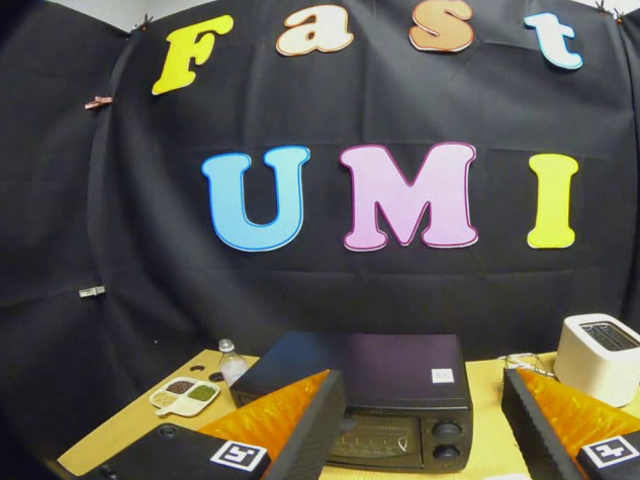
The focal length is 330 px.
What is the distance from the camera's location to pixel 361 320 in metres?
0.913

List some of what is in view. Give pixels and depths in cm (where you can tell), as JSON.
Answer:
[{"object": "small divided dish", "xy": [184, 395], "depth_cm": 65.1}, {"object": "black toaster oven", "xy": [396, 408], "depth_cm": 34.4}, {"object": "clear bottle", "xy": [231, 361]}, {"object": "white toaster", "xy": [603, 358], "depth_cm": 36.2}]

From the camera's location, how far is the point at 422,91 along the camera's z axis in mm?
821

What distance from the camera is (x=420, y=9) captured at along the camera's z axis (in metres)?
0.801

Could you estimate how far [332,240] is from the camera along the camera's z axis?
2.998 ft

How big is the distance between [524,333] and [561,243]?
341 mm

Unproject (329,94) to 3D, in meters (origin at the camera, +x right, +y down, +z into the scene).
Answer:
(0.000, -0.475, 0.875)

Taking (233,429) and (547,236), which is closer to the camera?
(233,429)

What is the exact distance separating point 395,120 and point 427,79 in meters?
0.181

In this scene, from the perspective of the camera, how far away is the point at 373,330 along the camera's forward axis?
0.908 metres

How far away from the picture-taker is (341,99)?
869mm

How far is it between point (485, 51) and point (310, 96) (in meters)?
0.570

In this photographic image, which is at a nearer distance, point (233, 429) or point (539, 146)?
point (233, 429)

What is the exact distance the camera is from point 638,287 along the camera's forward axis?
27.55 inches

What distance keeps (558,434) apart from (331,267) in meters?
0.854

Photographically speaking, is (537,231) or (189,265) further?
(189,265)

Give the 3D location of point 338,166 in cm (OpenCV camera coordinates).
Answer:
(4.3, -23.1, 89.2)

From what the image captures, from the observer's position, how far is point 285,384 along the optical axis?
42.4cm
